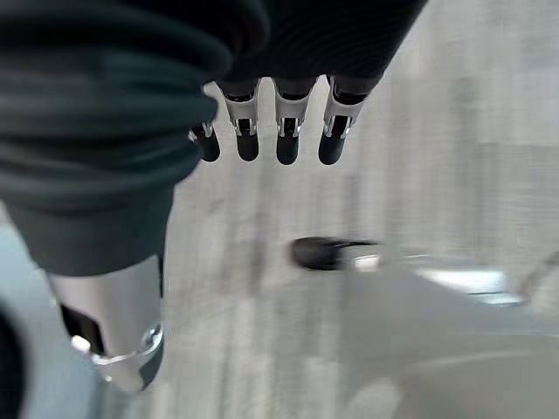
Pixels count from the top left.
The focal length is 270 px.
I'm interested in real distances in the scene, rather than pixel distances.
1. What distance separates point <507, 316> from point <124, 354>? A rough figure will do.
25 cm
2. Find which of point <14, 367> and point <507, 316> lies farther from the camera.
point <14, 367>
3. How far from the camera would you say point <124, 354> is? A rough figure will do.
6 cm
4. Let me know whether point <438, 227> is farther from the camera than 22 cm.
yes
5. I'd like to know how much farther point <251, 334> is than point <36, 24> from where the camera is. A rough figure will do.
54 cm
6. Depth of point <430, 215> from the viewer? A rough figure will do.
54 cm
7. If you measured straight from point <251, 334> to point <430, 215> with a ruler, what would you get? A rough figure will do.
43 cm
